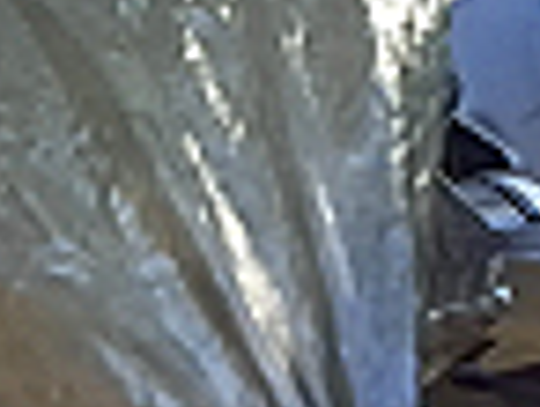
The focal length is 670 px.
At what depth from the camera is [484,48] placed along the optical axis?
0.552 m

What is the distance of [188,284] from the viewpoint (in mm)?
118

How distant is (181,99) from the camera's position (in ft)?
0.406

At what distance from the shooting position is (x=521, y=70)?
1.842ft

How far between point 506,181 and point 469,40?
154 millimetres

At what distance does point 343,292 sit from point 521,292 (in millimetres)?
115

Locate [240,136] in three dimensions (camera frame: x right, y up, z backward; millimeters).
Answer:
(-6, 12, -125)

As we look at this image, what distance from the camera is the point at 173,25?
126 millimetres

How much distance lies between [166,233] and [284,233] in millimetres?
21

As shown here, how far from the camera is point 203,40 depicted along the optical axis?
0.415 ft

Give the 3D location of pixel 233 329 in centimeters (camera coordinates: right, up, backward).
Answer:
(-0.7, -2.2, -11.8)

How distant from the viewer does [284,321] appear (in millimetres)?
120

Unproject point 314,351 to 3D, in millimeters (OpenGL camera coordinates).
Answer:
(7, -26, -122)

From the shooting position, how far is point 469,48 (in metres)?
0.548

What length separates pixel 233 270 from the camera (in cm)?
11.9
